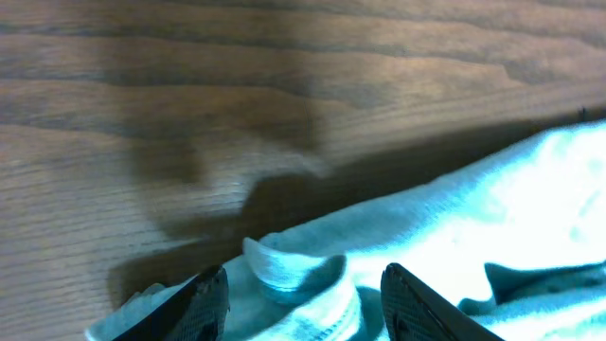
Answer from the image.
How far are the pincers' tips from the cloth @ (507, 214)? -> About 9.3 centimetres.
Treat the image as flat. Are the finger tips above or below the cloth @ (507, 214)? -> Below.
